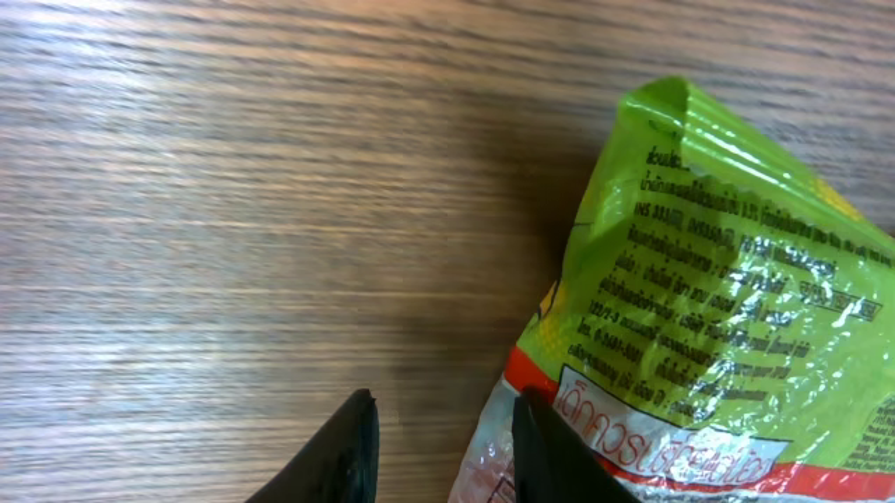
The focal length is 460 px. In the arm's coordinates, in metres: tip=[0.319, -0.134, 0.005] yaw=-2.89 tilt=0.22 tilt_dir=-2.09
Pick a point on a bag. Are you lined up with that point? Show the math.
Bag: at (704, 350)
Spot straight below the gripper: (433, 368)
Gap right in the image ≈ 0.042 m
Gap up in the image ≈ 0.022 m
Image right, in the arm's axes = (cos(yaw), sin(yaw)) = (cos(-2.89), sin(-2.89)) = (-0.969, -0.249)
Image up, in the arm's axes = (-sin(yaw), cos(yaw)) = (0.249, -0.969)
Move = gap right × image right + gap up × image up = 0.042 × (-0.969, -0.249) + 0.022 × (0.249, -0.969) = (-0.035, -0.032) m
Goal = tip + move = (0.319, -0.134) + (-0.035, -0.032) = (0.284, -0.166) m
Distance to move = √((-0.035)² + (-0.032)²) = 0.047 m
Lined up (within 0.02 m)? 0.047 ≥ 0.02, so no
